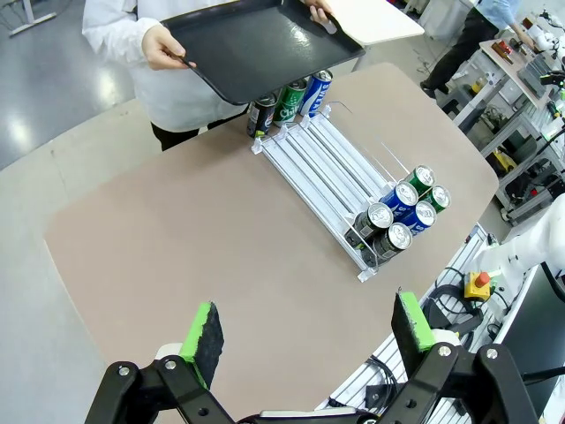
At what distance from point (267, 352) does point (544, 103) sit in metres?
2.221

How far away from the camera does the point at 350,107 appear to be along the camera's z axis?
0.856 meters

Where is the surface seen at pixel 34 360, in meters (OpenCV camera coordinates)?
(-1.133, 0.671, 1.038)

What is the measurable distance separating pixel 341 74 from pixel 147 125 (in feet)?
5.188

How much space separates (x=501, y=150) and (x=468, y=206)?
6.082 ft

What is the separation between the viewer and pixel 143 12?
529 millimetres

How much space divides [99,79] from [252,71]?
1812 millimetres

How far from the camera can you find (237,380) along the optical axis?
1.647 feet

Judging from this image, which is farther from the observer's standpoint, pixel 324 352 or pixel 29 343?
pixel 29 343

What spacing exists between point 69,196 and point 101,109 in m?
0.611

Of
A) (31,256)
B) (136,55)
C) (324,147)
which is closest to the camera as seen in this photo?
(136,55)

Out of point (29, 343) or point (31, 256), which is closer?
point (29, 343)

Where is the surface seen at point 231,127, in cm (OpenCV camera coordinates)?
(-11.6, -20.2, 72.0)

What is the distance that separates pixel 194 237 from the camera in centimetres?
59.2

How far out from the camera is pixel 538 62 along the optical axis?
4.814ft

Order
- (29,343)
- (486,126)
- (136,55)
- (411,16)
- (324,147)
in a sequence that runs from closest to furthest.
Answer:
(136,55)
(324,147)
(29,343)
(486,126)
(411,16)

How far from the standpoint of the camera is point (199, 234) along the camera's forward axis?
23.51 inches

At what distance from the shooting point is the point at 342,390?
0.667 m

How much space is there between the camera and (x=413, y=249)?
0.705m

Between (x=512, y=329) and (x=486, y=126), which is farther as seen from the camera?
(x=486, y=126)

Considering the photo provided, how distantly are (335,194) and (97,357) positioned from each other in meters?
1.232

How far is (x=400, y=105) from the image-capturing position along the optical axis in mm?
927

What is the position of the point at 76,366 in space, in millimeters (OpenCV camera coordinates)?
(-912, 673, 1100)
